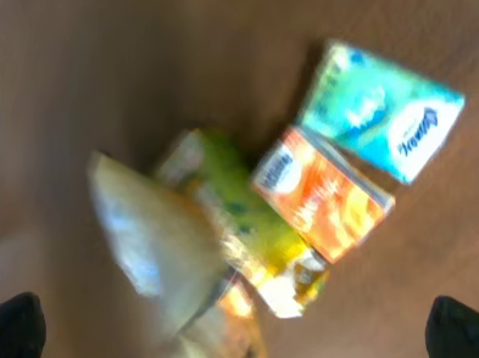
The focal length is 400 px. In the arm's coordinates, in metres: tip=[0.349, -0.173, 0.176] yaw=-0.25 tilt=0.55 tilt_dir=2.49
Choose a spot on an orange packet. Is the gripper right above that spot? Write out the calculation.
Orange packet: pixel (323, 196)
Spot straight below the gripper: (369, 180)
Gap right in the image ≈ -0.025 m
Gap up in the image ≈ -0.012 m
Image right, in the arm's axes = (cos(yaw), sin(yaw)) = (cos(-0.25), sin(-0.25)) = (0.969, -0.247)
Image up, in the arm's axes = (-sin(yaw), cos(yaw)) = (0.247, 0.969)
Move = gap right × image right + gap up × image up = -0.025 × (0.969, -0.247) + (-0.012) × (0.247, 0.969) = (-0.027, -0.005) m
Goal = tip + move = (0.349, -0.173) + (-0.027, -0.005) = (0.322, -0.178) m
Length of the move = √((-0.027)² + (-0.005)²) = 0.027 m
Lined up (within 0.02 m)? 0.027 ≥ 0.02, so no
